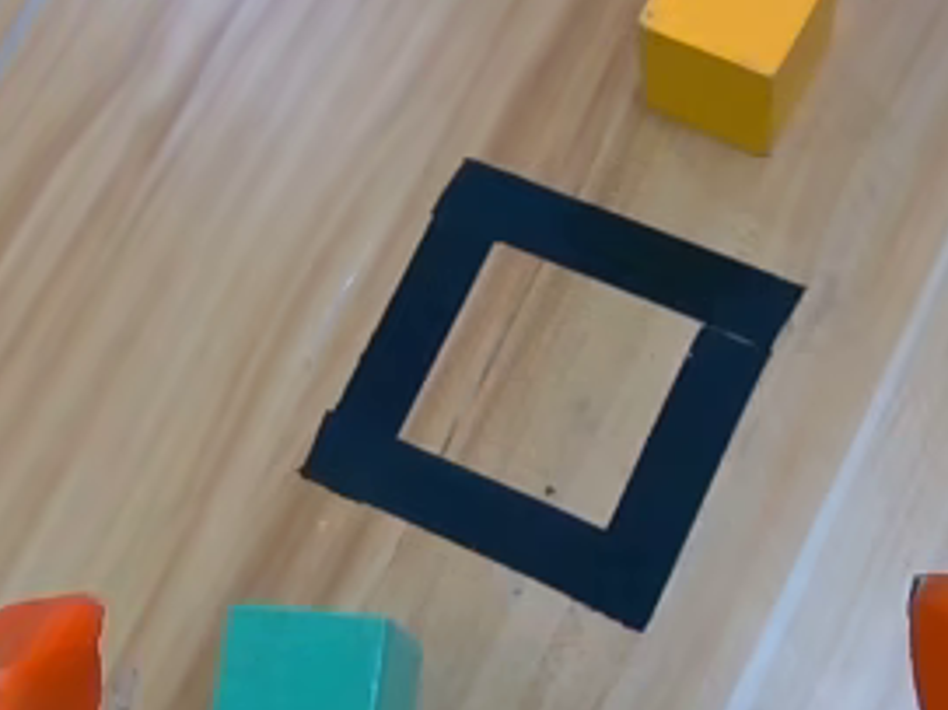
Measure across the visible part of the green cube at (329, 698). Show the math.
True span ≈ 4.8 cm
Edges: (218, 684), (413, 709)
Span in the image = sqrt((413 - 218)^2 + (709 - 684)^2) = 197 px
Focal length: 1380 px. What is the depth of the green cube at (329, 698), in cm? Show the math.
Distance from the camera = focal length * true span / span in the image = 1380 * 4.8 / 197 = 33.6 cm
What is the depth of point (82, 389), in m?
0.397
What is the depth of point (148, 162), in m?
0.409
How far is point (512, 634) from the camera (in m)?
0.356
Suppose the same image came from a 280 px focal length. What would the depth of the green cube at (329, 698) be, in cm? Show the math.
Distance from the camera = focal length * true span / span in the image = 280 * 4.8 / 197 = 6.8 cm
